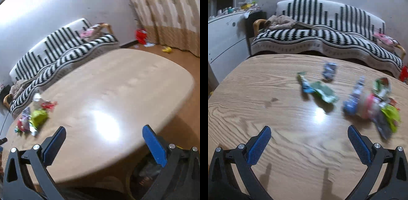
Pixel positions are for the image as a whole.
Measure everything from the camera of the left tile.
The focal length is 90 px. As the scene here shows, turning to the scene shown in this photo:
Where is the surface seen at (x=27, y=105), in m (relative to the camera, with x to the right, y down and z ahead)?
(-0.849, 0.064, 0.863)

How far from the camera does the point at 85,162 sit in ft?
0.51

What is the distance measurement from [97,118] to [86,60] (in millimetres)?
818

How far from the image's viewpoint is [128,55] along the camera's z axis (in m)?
0.40

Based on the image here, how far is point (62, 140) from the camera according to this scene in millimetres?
95

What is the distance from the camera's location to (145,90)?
0.22m

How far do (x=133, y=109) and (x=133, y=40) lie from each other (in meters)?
2.15

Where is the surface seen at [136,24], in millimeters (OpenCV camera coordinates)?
(781, -1707, 1514)

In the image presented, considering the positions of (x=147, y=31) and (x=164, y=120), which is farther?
(x=147, y=31)

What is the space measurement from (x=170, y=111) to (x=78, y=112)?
0.23 metres

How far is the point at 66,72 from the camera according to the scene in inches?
34.94

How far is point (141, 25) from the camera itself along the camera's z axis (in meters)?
1.46

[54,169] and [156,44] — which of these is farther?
[156,44]

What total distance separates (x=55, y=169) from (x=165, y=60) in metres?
0.48

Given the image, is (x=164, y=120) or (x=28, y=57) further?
(x=28, y=57)

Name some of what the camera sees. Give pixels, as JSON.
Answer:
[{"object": "curtain", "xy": [188, 27]}]

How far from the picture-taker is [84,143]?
0.19 m

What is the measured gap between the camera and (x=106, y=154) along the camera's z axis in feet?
0.51
